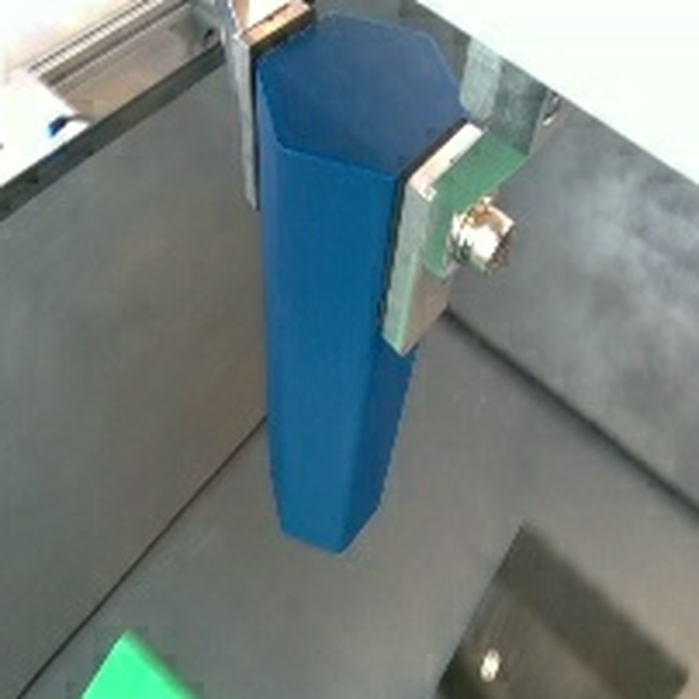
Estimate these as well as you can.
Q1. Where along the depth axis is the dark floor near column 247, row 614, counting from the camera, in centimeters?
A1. About 39.7cm.

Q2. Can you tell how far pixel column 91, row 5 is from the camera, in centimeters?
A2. 82.5cm or so.

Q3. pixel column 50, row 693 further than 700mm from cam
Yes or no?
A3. no

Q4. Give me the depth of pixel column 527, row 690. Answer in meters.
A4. Estimated at 0.380m.

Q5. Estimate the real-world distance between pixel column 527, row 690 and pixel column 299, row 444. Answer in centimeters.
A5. Looks like 28.5cm.

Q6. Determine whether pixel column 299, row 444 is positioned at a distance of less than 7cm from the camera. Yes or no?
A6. no

